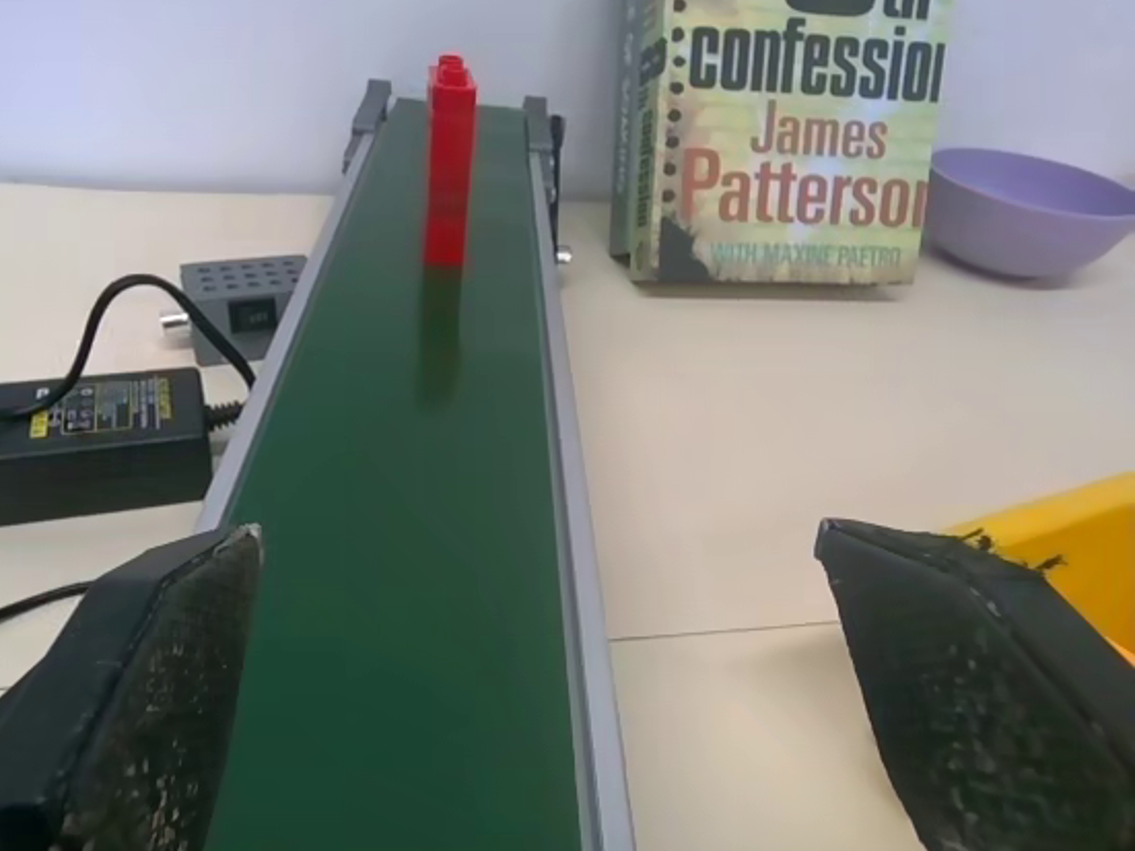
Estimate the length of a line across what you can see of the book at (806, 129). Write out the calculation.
Actual size ≈ 18.2 cm
Endpoints: (618, 127), (933, 131)
Size in the image = sqrt((933 - 618)^2 + (131 - 127)^2) = 315 px
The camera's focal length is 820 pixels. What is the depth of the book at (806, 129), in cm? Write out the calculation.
Distance = focal length * actual size / size in the image = 820 * 18.2 / 315 = 47.4 cm
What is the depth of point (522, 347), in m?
0.276
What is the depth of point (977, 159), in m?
0.590
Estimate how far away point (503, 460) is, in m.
0.226
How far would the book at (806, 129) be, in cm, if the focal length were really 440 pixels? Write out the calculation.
Distance = focal length * actual size / size in the image = 440 * 18.2 / 315 = 25.4 cm
